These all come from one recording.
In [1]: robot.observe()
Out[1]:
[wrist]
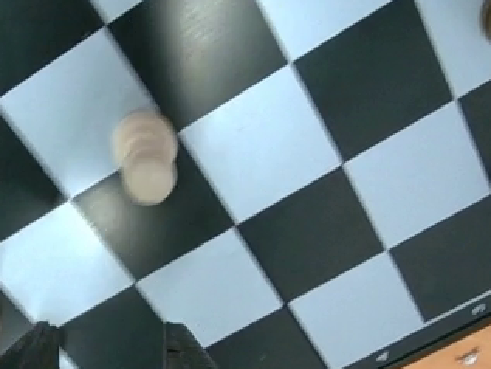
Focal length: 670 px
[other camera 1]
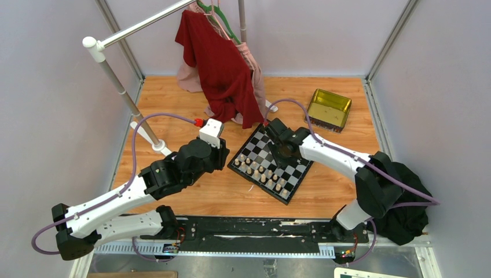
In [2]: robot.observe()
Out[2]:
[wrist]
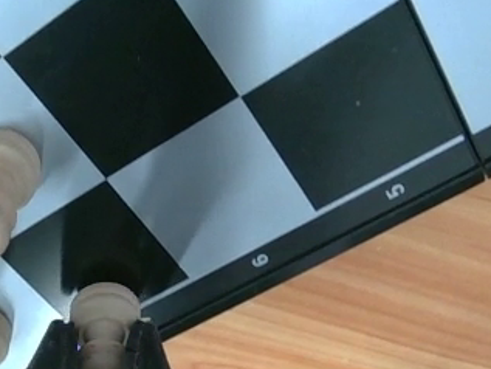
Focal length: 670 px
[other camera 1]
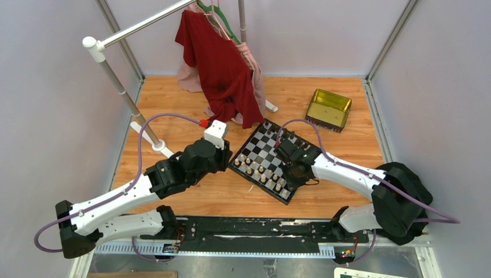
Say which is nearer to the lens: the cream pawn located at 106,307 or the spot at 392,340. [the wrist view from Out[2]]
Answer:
It looks like the cream pawn located at 106,307 is nearer.
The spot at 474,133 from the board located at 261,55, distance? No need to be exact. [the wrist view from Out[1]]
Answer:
6 cm
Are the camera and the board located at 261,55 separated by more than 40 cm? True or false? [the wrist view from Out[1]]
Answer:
false
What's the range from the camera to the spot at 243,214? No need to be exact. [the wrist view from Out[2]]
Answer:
It's roughly 14 cm from the lens.
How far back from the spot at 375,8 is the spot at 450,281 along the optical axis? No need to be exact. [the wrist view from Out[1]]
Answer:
About 4 cm.
